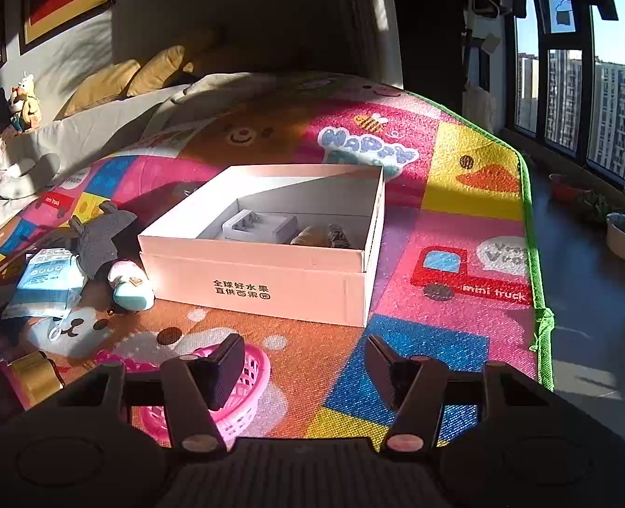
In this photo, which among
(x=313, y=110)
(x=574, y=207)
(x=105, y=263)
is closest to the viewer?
(x=105, y=263)

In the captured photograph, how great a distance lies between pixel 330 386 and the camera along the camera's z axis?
0.712 feet

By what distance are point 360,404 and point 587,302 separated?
137.4cm

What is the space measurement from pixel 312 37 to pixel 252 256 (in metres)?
1.11

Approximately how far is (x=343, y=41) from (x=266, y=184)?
32.61 inches

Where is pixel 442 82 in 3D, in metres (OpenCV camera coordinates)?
(0.410, -0.540, 0.944)

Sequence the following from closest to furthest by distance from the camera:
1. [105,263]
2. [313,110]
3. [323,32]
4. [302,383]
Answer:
[302,383]
[105,263]
[313,110]
[323,32]

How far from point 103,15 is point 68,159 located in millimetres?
726

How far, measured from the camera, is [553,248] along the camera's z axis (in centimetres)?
141.9

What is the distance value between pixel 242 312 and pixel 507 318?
0.22m

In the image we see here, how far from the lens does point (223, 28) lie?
3.709 ft

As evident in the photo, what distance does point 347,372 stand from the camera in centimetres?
22.6

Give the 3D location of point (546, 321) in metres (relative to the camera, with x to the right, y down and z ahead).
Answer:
(0.196, 0.055, 0.239)

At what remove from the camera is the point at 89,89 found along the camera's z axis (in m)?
1.16

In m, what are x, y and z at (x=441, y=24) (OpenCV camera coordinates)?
(0.403, -0.713, 0.852)

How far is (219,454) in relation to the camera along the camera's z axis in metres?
0.05

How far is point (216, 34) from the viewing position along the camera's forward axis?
3.489ft

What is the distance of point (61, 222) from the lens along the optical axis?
0.54 meters

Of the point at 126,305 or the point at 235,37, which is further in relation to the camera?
the point at 235,37

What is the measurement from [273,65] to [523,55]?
299.2cm

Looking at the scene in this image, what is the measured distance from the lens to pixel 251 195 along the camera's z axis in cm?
44.5

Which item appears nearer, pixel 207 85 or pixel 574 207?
pixel 207 85
